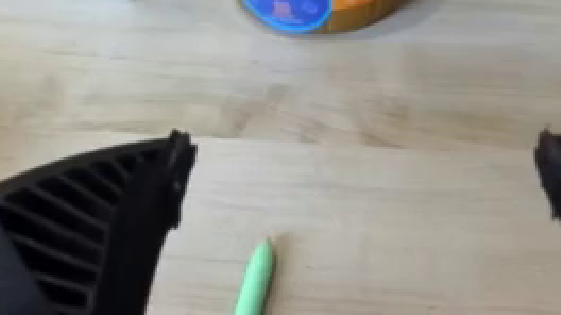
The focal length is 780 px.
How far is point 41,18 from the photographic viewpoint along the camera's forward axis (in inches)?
18.93

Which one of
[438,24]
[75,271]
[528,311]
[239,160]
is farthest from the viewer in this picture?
[438,24]

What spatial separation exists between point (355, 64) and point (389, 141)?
0.062 m

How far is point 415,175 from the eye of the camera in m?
0.383

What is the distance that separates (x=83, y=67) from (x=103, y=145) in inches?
2.58

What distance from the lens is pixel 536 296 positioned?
0.332 meters

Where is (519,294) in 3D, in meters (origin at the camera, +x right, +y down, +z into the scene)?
(0.103, 0.059, 0.334)

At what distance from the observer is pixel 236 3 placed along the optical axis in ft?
1.586

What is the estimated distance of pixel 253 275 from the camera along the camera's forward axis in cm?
34.1

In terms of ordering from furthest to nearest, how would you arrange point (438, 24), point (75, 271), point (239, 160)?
1. point (438, 24)
2. point (239, 160)
3. point (75, 271)

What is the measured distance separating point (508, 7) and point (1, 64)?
0.993ft

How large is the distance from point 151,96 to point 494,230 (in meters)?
0.195

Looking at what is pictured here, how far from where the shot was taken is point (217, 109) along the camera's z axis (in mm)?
421

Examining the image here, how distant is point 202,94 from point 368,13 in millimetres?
112

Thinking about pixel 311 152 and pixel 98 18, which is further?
pixel 98 18

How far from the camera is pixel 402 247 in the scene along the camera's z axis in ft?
1.161

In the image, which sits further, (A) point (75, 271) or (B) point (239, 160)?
(B) point (239, 160)

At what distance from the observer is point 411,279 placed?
342 mm

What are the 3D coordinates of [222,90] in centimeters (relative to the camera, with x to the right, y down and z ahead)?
(-3.2, -3.7, 43.1)

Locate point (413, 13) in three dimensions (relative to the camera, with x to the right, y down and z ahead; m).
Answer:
(0.082, -0.088, 0.469)

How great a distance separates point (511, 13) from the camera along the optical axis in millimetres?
465

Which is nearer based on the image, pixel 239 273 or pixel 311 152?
pixel 239 273

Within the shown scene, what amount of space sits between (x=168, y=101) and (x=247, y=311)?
14.3 cm
